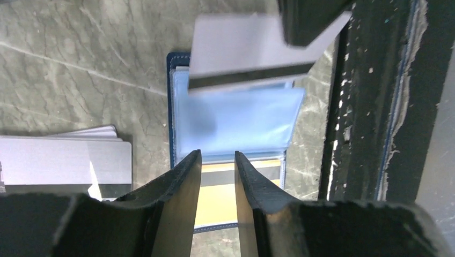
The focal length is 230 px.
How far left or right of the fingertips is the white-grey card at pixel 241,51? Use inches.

right: 0.5 inches

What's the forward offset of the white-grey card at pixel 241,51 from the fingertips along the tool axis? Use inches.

1.3 inches

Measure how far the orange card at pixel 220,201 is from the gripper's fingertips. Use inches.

2.8 inches

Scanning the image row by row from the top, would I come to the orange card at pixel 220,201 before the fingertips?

no

